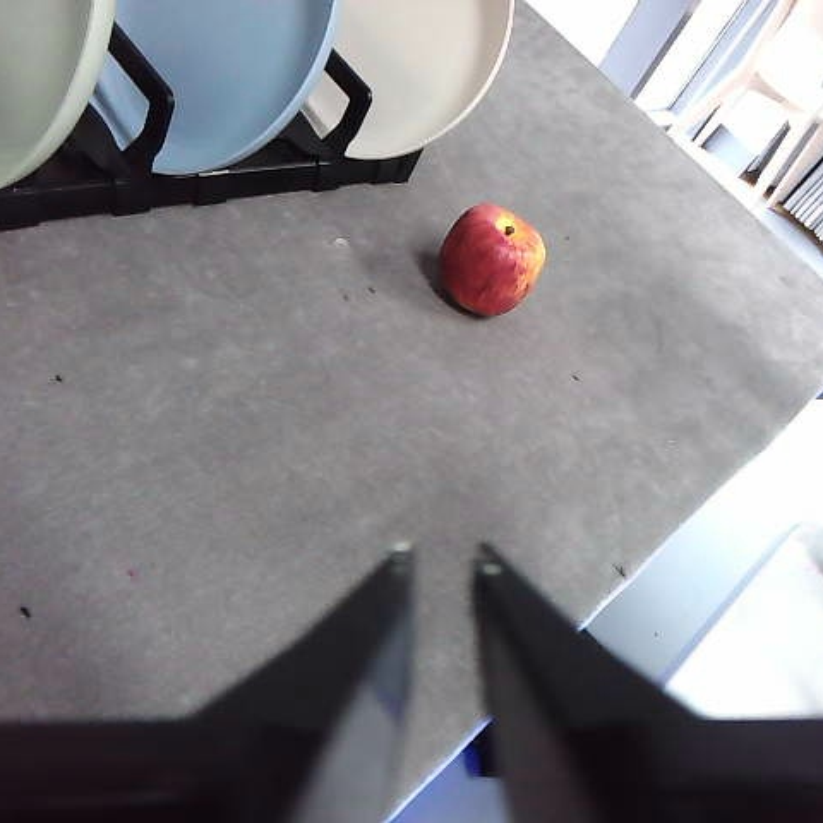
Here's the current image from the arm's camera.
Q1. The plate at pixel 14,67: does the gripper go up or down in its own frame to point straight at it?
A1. up

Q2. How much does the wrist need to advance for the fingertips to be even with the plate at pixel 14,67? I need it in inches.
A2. 13.2 in

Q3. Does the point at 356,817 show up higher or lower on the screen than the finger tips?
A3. lower

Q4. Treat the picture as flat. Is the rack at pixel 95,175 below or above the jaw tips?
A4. above

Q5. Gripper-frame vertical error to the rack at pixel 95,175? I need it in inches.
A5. 1.6 in up

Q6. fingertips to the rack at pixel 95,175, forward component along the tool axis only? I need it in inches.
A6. 15.1 in

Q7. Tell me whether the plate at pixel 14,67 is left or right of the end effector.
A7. left

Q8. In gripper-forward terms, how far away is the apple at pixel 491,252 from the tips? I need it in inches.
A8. 16.9 in

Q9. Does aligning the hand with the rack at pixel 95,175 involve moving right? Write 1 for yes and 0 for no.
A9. 0

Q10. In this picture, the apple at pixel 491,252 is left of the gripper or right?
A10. right

